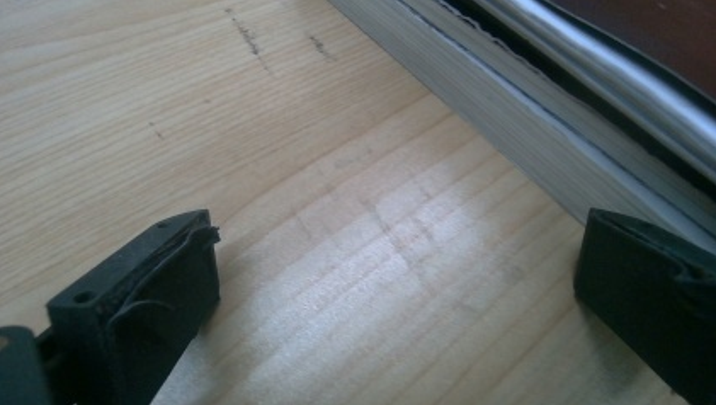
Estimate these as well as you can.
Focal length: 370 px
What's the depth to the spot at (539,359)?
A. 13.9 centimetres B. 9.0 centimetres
B
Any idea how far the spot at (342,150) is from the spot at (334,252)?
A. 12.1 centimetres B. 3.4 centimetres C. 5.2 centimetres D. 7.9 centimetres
B
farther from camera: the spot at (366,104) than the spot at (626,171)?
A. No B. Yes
B
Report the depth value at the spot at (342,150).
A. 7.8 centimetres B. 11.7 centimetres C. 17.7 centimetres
B
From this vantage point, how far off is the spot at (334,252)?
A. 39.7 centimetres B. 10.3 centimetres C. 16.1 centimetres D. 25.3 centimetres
B
